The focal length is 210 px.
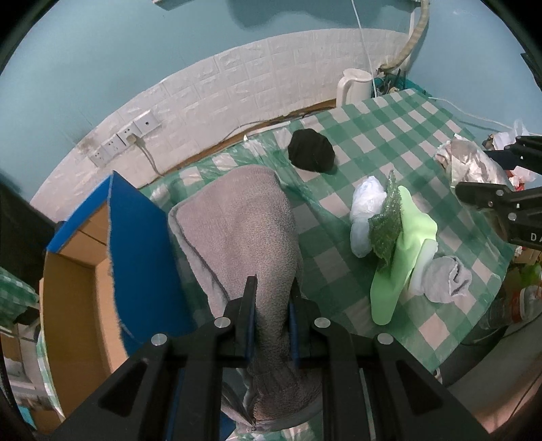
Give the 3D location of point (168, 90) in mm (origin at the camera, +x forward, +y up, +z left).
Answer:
(548, 485, 355)

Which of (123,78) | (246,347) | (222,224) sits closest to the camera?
(246,347)

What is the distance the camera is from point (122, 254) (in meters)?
0.150

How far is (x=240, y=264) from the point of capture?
127 millimetres

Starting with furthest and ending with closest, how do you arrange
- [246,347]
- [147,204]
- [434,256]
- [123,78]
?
[123,78] > [147,204] > [434,256] > [246,347]

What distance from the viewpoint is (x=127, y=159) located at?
27.09 inches

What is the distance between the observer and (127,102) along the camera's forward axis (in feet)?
1.656

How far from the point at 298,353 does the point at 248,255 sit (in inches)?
2.66

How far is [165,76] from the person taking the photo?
1.637ft

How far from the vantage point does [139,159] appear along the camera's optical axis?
72.4cm

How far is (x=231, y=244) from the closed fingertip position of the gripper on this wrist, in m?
0.037

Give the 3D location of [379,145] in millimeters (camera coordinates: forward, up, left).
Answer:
(294, 140, -185)

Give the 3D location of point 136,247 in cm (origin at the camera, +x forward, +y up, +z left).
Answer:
(17.8, -1.9, 13.4)

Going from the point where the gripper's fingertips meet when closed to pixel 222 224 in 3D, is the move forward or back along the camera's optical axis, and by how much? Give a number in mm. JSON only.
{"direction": "forward", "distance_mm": 30}

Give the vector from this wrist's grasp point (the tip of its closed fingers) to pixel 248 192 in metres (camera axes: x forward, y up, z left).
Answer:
(0.025, 0.062, 0.016)

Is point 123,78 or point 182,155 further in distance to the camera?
point 182,155

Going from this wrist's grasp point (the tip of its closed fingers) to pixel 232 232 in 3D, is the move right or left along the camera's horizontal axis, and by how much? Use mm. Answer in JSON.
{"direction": "left", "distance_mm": 26}

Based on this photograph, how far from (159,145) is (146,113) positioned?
16.1 cm

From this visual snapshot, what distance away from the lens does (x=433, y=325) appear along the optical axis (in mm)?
158

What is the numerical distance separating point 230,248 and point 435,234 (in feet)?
0.868

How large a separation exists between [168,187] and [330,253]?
10.04 inches

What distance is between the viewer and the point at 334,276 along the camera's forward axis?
221 mm

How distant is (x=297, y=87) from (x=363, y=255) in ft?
2.694

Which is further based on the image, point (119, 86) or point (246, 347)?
point (119, 86)

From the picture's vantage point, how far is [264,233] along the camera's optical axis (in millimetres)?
122

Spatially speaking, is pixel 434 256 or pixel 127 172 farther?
pixel 127 172

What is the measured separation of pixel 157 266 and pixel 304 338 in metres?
0.187
